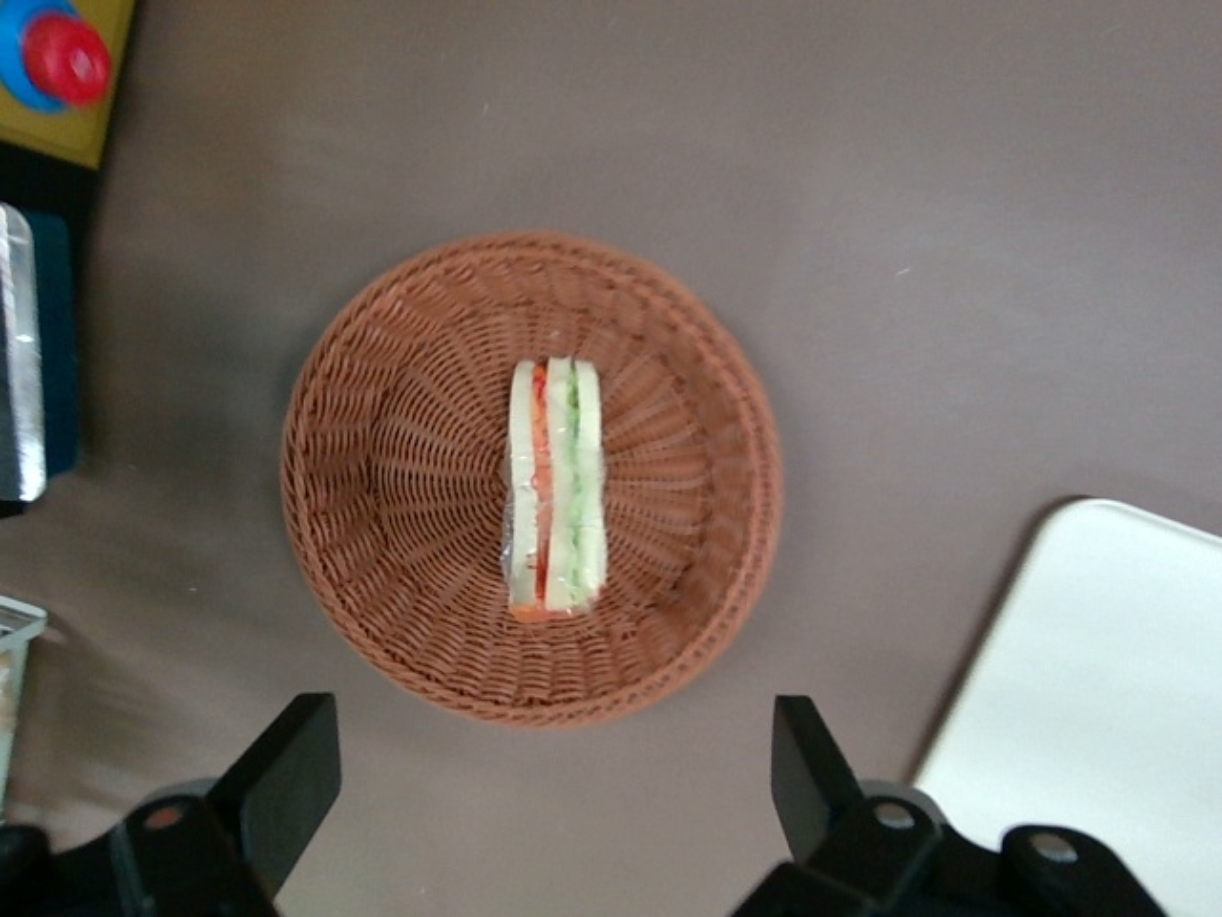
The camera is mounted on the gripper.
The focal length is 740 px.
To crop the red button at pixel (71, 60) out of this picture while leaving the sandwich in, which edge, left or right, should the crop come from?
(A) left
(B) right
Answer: (A)
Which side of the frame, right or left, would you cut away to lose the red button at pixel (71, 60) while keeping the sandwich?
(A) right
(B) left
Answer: (B)
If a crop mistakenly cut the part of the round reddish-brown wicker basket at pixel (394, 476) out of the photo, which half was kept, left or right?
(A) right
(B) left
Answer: (A)
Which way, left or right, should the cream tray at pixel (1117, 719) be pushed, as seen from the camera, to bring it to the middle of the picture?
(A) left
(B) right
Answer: (A)
